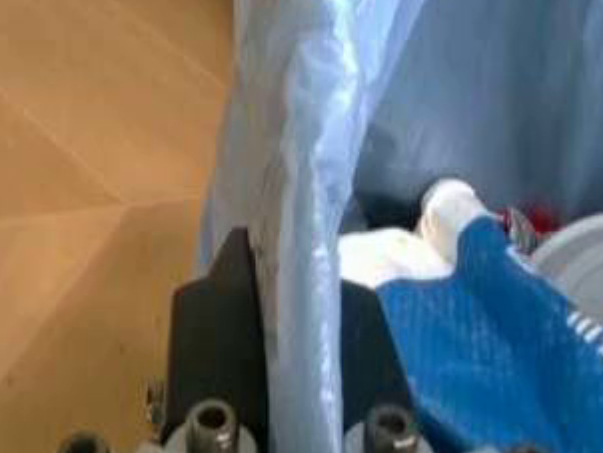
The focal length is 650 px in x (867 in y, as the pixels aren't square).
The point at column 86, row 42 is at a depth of 63.9 centimetres.
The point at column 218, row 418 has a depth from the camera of 9.5 centimetres.
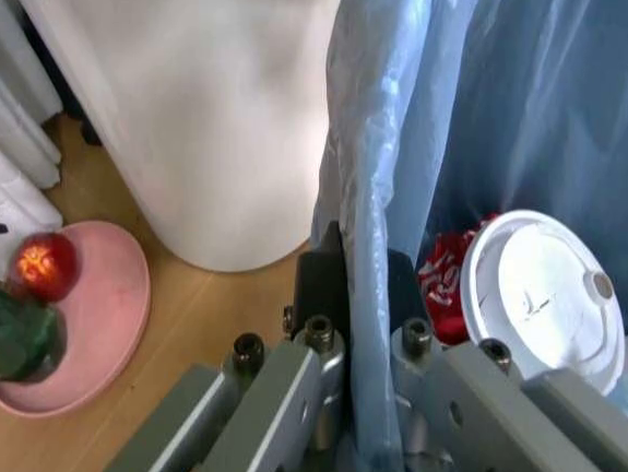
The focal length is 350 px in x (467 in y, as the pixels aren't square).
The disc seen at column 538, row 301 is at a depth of 18.2 centimetres.
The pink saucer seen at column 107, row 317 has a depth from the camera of 46.7 centimetres.
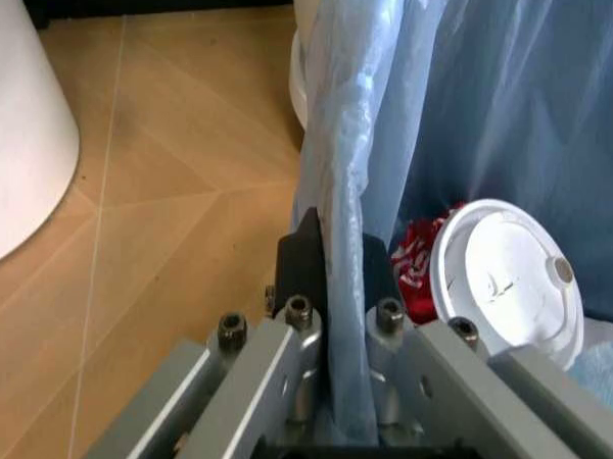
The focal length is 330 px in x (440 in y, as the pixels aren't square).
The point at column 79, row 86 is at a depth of 66.1 centimetres.
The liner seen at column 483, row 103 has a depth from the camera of 19.4 centimetres.
